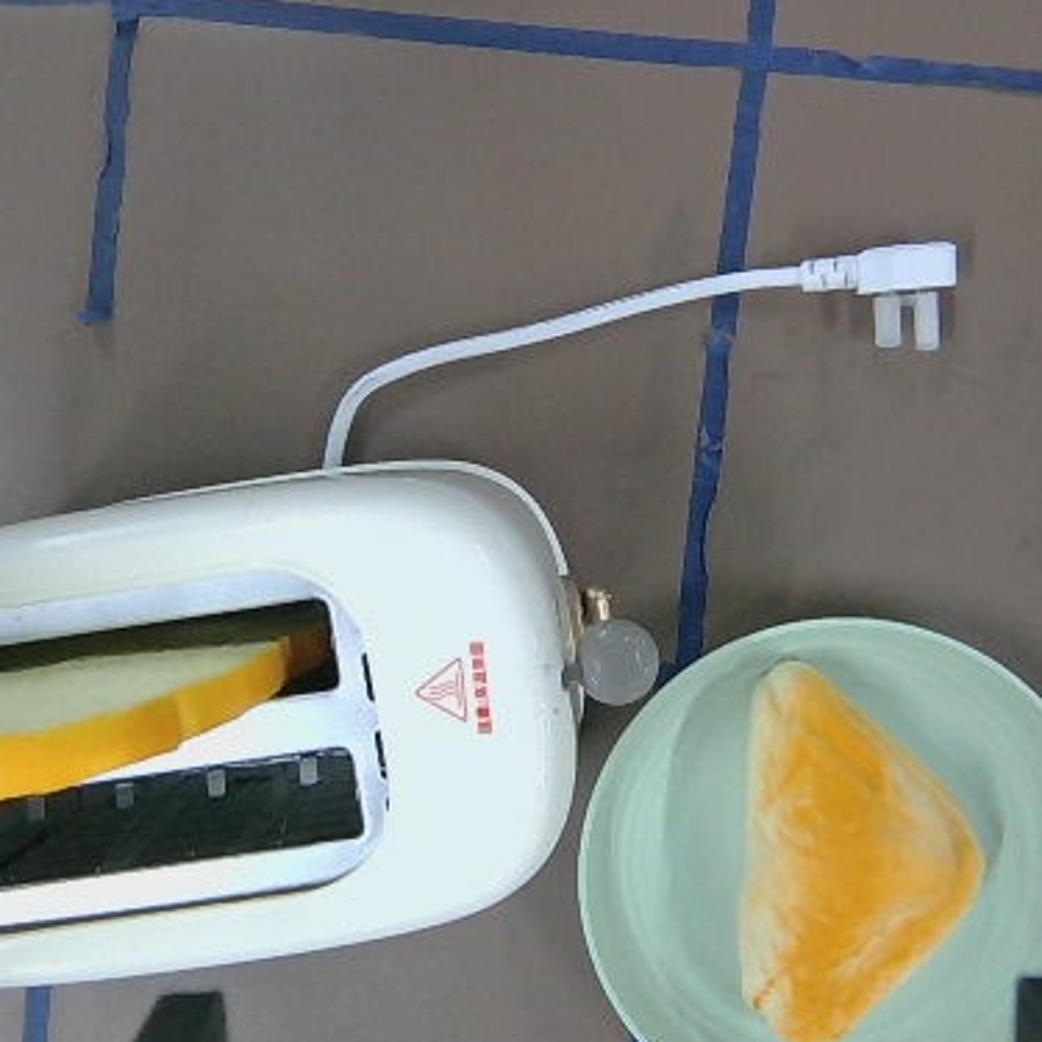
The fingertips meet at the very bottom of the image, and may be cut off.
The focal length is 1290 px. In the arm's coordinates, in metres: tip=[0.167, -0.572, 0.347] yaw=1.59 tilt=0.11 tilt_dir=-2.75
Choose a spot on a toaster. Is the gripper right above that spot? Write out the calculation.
Toaster: pixel (390, 796)
Going straight down, the gripper lands at: (588, 686)
Offset right in the image ≈ -0.055 m
Offset up in the image ≈ -0.011 m
Image right, in the arm's axes = (cos(yaw), sin(yaw)) = (cos(1.59), sin(1.59)) = (-0.019, 1.000)
Image up, in the arm's axes = (-sin(yaw), cos(yaw)) = (-1.000, -0.019)
Move = offset right * image right + offset up * image up = -0.055 * (-0.019, 1.000) + (-0.011) * (-1.000, -0.019) = (0.012, -0.055) m
New position = tip + move = (0.167, -0.572) + (0.012, -0.055) = (0.179, -0.627) m
Length of the move = sqrt(0.012^2 + (-0.055)^2) = 0.056 m
Lined up (within 0.02 m)? 0.056 >= 0.02, so no
